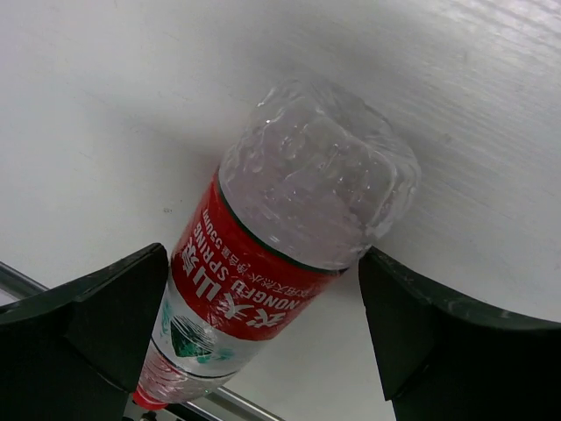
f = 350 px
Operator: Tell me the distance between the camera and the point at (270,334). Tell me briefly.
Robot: Looks like 5.3 inches.
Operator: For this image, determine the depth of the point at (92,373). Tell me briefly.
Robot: The depth is 3.5 inches.
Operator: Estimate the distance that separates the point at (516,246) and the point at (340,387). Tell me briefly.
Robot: Best guess: 5.5 inches.
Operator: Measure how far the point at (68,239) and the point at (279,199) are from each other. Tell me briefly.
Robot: Just about 7.4 inches.
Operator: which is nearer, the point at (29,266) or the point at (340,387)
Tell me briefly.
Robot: Closer: the point at (340,387)
